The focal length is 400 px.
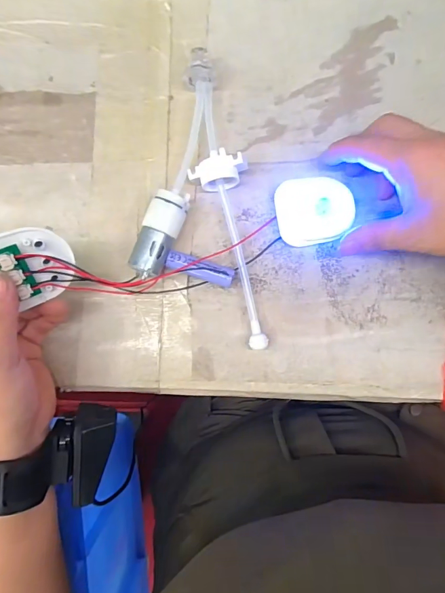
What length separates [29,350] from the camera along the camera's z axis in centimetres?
27.8

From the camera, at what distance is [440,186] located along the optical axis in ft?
0.73

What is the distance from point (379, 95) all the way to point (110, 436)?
1.035ft

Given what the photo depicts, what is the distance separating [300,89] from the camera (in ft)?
0.98

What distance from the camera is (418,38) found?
294mm

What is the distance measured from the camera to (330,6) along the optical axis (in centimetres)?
29.4

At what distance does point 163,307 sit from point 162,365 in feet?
0.14

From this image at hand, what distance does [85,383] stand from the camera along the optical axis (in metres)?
0.30

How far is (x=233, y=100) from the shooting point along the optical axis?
0.989ft

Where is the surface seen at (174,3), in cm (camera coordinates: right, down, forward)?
(-3.4, -21.2, 29.8)

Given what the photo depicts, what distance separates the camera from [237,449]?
1.230ft

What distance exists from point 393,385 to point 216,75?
0.26m

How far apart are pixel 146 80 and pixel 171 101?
2.4 cm

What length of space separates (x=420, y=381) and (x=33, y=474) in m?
0.28

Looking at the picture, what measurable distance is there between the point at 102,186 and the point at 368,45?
0.22 m

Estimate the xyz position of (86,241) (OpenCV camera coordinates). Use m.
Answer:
(-0.101, -0.040, 0.303)

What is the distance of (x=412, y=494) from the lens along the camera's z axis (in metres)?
0.30

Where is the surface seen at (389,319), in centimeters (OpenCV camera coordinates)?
(12.5, 1.8, 29.6)
